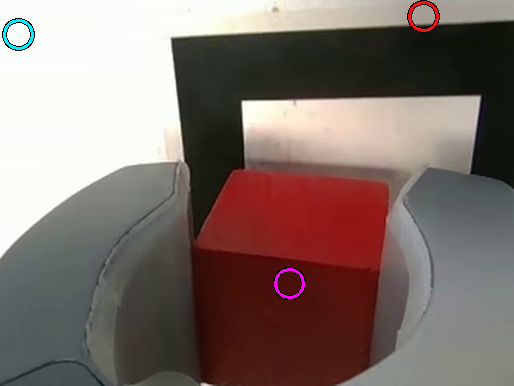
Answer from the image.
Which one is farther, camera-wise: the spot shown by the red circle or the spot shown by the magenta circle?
The spot shown by the red circle
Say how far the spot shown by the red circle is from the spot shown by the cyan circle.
Around 109 mm
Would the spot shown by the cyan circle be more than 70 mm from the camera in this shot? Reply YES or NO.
YES
